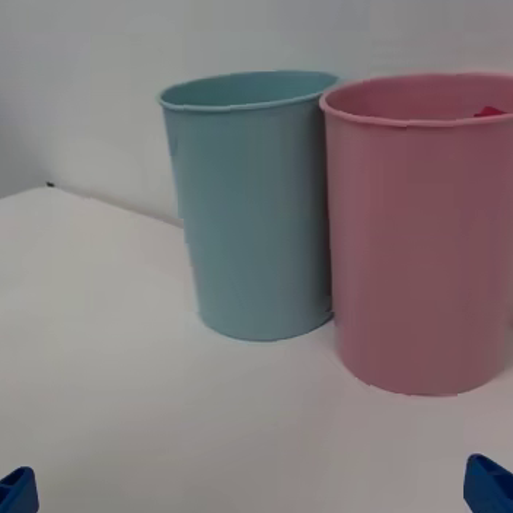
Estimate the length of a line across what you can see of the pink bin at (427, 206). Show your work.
Physical span: about 26.3 cm
Edge pixels: (436, 74), (446, 393)
Span in the image = sqrt((446 - 436)^2 + (393 - 74)^2) = 319 px
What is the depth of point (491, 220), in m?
0.393
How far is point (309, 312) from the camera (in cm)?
54.6
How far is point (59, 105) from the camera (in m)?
0.908
